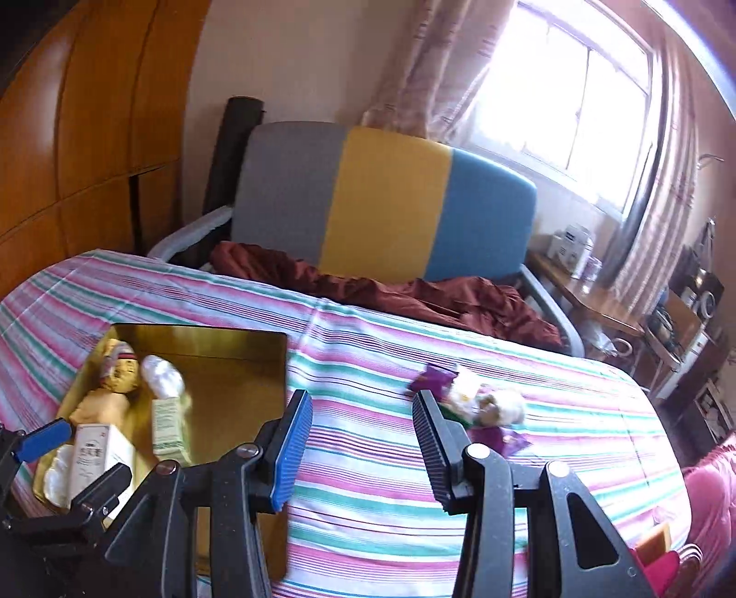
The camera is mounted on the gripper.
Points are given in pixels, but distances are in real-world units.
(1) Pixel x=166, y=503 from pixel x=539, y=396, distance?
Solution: 0.518 metres
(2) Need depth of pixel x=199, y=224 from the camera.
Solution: 0.773 metres
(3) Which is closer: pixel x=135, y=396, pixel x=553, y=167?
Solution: pixel x=135, y=396
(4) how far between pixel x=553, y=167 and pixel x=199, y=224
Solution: 1.570 metres
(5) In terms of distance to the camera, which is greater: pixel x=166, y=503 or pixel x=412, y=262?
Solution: pixel x=412, y=262
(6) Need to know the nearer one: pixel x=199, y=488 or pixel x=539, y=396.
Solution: pixel x=199, y=488
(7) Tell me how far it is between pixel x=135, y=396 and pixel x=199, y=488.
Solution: 0.313 metres
